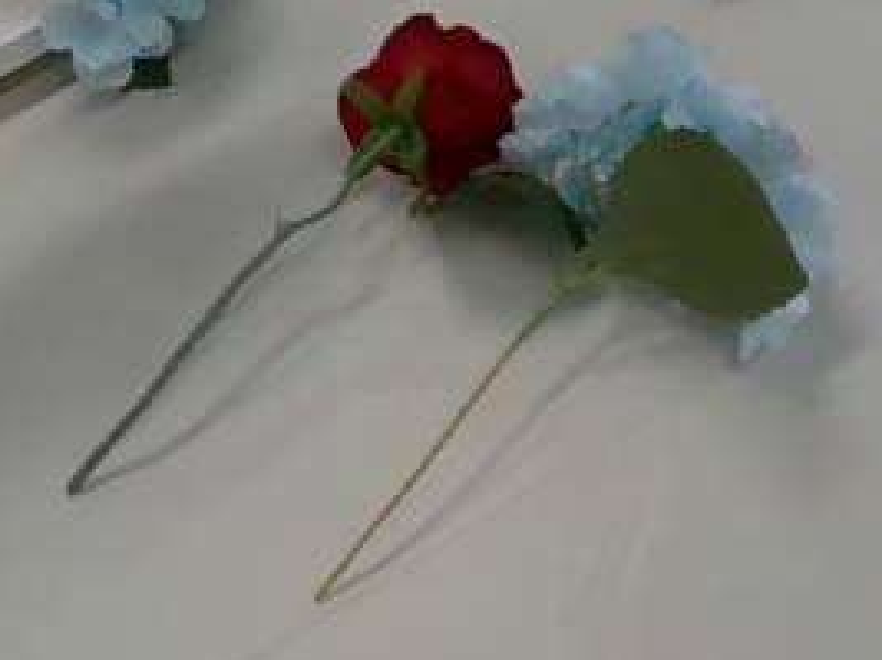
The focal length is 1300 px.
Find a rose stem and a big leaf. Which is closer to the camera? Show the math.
Rose stem: at (365, 160), depth ≈ 65.9 cm
Big leaf: at (682, 212), depth ≈ 52.7 cm
Comparison: 52.7 < 65.9
Answer: big leaf
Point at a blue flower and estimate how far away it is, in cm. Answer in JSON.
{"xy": [583, 123], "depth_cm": 59.1}
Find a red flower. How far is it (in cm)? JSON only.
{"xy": [467, 94], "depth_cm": 63.3}
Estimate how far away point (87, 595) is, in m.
0.587
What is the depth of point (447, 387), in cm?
60.0
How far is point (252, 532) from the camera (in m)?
0.581
